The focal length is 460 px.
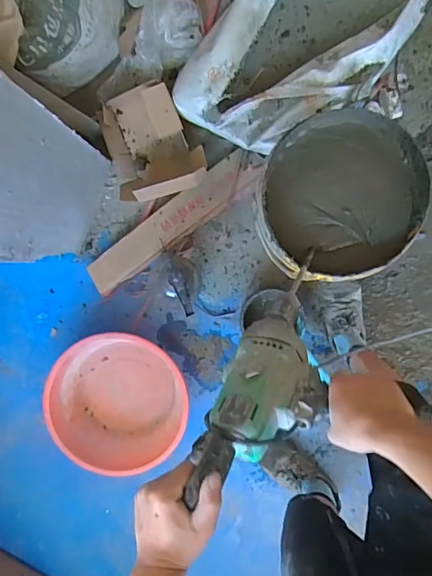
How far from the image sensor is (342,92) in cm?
105.1

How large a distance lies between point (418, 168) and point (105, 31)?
2.386ft

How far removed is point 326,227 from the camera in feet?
2.927

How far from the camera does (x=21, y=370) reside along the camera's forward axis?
1221 millimetres

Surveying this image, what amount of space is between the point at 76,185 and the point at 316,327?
678mm

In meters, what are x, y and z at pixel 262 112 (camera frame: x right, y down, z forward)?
(0.110, -0.412, 1.076)

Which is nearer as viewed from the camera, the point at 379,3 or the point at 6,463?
the point at 379,3

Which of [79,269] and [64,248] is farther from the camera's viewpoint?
[79,269]

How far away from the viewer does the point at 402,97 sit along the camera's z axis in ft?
3.792

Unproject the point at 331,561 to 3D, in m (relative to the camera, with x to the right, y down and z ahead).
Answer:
(0.162, 0.382, 0.639)

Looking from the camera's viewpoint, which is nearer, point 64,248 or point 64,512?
point 64,248

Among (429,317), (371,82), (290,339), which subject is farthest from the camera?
(429,317)

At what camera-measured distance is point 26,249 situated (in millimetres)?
878

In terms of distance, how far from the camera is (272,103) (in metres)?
1.064

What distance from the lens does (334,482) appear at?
3.800 ft

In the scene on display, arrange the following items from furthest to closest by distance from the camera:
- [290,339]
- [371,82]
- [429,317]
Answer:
[429,317]
[371,82]
[290,339]

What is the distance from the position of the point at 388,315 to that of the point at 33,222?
34.41 inches

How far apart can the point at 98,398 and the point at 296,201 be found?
729 millimetres

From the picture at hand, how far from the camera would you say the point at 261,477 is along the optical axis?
1.201 metres

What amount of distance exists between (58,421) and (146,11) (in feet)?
3.244

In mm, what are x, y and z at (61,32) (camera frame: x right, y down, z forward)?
(-300, -495, 887)

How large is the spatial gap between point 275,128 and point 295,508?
32.66 inches

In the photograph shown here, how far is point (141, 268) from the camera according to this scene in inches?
45.93
